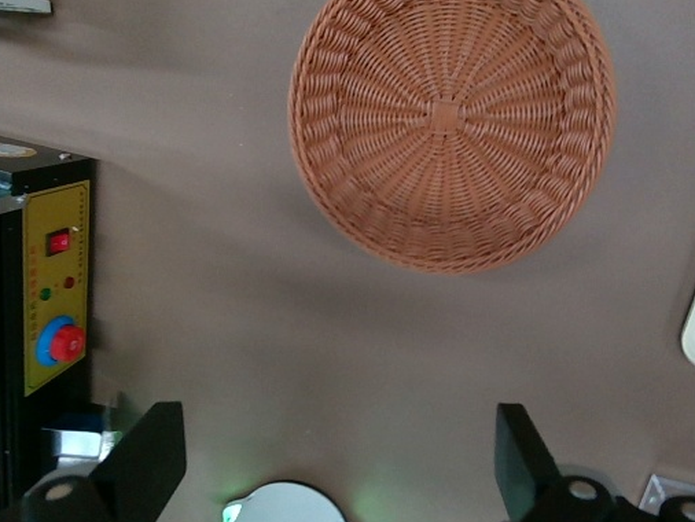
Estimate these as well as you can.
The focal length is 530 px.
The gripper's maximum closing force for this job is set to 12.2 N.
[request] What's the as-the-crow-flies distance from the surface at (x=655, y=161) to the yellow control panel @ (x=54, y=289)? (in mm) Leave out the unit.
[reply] 641
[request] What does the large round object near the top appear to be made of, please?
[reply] Woven wicker or a similar material
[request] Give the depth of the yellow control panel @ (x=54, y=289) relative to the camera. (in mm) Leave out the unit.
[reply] 607
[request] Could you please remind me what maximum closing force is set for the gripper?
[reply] The maximum closing force is set to 12.2 N.
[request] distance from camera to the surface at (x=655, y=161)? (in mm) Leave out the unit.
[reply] 487
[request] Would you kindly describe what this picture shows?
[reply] A round reddish-brown wicker basket rests on a plain greyish surface, with a black box bearing a yellow control panel at the left and dark gripper fingers at the bottom.
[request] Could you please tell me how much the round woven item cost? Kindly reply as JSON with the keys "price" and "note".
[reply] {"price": null, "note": "The price cannot be determined from the photo."}
